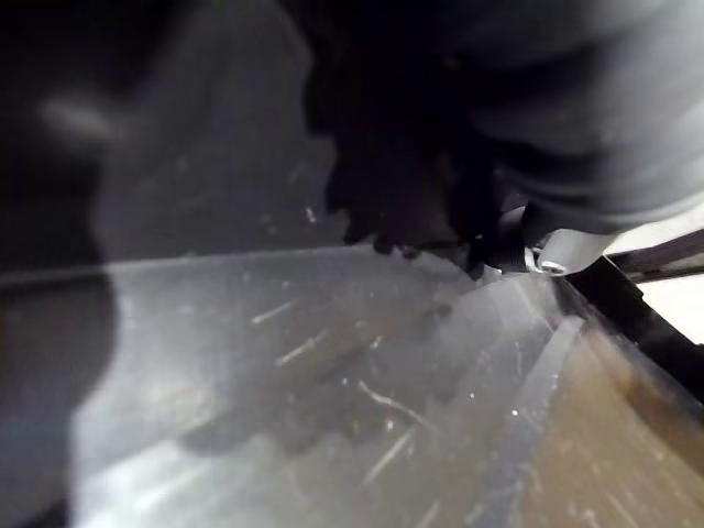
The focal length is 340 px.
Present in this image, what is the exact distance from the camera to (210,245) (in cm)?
7.3

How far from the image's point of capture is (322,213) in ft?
0.29

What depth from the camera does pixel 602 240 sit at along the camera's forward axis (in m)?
0.11

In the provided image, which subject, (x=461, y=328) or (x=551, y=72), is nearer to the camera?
(x=551, y=72)

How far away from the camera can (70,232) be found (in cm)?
5.6

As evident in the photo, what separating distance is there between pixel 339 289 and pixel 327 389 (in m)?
0.03

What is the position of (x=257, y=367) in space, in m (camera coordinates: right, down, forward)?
(-0.020, 0.016, 0.066)

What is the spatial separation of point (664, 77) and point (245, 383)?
93mm

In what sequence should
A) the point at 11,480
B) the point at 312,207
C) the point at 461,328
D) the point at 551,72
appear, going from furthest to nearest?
the point at 461,328 → the point at 312,207 → the point at 551,72 → the point at 11,480

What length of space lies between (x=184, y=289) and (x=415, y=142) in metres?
0.07

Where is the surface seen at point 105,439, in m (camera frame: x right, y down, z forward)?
(-0.036, 0.022, 0.049)

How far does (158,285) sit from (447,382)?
7.3 centimetres

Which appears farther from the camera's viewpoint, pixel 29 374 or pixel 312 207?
pixel 312 207

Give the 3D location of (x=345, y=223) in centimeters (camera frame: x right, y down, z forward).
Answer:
(-0.4, -1.6, 9.3)

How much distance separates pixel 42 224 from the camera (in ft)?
0.17

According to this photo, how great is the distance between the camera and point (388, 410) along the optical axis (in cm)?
7.8

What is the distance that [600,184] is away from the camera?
0.08 metres

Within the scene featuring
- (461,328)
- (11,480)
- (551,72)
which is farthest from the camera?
(461,328)

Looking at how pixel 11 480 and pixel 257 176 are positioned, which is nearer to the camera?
pixel 11 480

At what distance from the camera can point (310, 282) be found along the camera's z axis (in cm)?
8.5

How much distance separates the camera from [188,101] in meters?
0.06

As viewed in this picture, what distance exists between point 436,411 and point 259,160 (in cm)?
7.2

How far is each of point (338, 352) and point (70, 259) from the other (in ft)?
0.17
